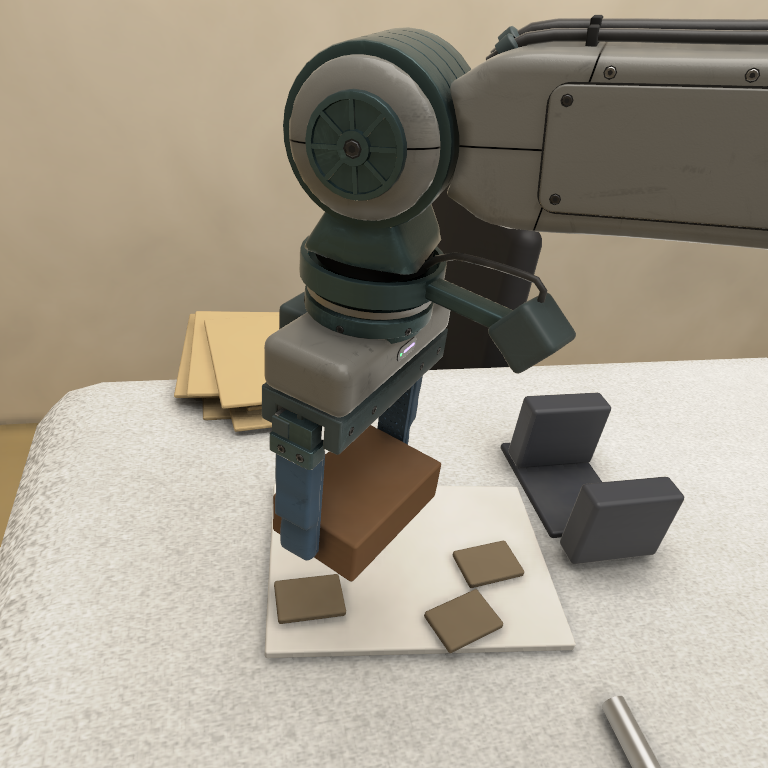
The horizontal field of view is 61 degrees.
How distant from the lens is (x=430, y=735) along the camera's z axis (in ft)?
1.34

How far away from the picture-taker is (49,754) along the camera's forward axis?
0.37 meters

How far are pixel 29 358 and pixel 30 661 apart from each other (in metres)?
1.40

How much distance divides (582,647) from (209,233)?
133.0 centimetres

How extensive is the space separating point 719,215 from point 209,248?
1468 millimetres

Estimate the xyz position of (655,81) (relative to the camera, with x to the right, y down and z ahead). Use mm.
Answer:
(89, -100, 214)

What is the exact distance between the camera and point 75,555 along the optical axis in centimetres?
48.6

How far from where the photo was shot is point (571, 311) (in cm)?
193.5

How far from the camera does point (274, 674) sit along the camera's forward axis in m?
0.43

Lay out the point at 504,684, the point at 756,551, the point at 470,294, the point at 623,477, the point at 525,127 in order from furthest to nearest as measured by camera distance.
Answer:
the point at 623,477, the point at 756,551, the point at 504,684, the point at 470,294, the point at 525,127

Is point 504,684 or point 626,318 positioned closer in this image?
point 504,684

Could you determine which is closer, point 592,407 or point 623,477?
point 592,407

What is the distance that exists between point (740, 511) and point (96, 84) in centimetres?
136.3

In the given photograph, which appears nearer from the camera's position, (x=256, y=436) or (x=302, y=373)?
(x=302, y=373)

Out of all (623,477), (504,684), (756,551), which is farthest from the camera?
(623,477)

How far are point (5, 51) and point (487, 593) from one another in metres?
1.36

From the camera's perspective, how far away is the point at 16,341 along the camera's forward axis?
1.59 metres

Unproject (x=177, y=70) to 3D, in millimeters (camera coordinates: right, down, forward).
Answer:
(-423, -643, 1330)

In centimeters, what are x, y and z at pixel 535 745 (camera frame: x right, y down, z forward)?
(9.6, 22.8, 41.0)

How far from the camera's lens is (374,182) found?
250 mm

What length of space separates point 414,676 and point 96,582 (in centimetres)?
23.7

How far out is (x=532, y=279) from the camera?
10.40 inches

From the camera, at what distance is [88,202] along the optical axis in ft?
4.73
